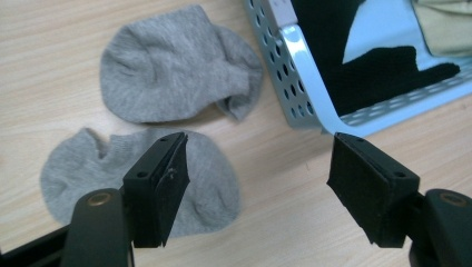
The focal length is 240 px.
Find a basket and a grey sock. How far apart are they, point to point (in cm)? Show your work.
Basket: at (397, 33), depth ≈ 22.3 cm
Grey sock: at (180, 65), depth ≈ 18.3 cm
Gap across the image ≈ 19.7 cm
Depth gap = 22.3 - 18.3 = 4.0 cm
Total distance = √(gap across the image² + depth gap²) = √(19.7² + 4.0²) = 20.1 cm
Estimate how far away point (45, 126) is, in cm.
17.6
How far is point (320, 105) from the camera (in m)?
0.122
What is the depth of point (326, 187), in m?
0.210
